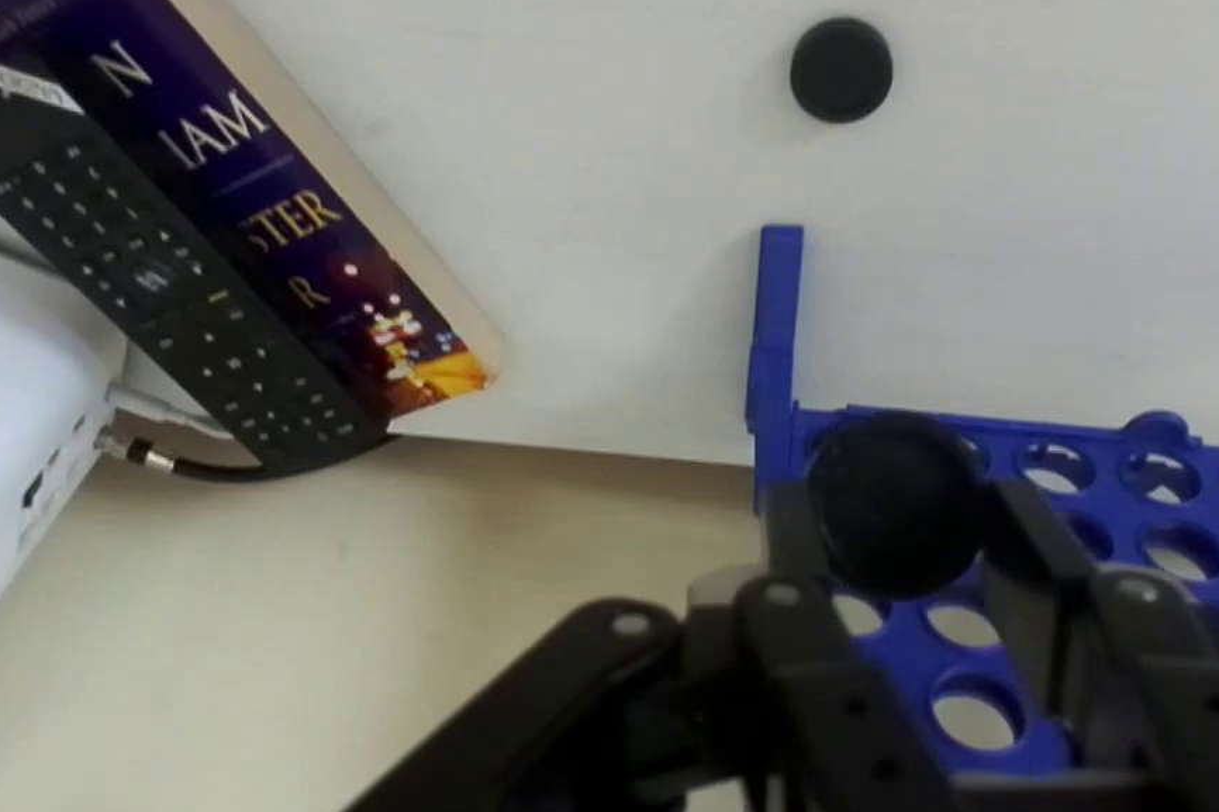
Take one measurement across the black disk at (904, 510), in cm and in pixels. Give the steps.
Actual size: about 3.1 cm
Edge pixels: (875, 413), (929, 594)
Apparent size = sqrt((929 - 875)^2 + (594 - 413)^2) = 189 px
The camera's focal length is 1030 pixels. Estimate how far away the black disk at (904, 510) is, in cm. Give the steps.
Distance from the camera = focal length * actual size / apparent size = 1030 * 3.1 / 189 = 16.9 cm
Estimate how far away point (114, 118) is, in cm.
30.4
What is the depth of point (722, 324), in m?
0.395
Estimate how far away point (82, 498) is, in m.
0.463
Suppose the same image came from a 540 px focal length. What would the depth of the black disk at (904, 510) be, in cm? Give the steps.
Distance from the camera = focal length * actual size / apparent size = 540 * 3.1 / 189 = 8.9 cm
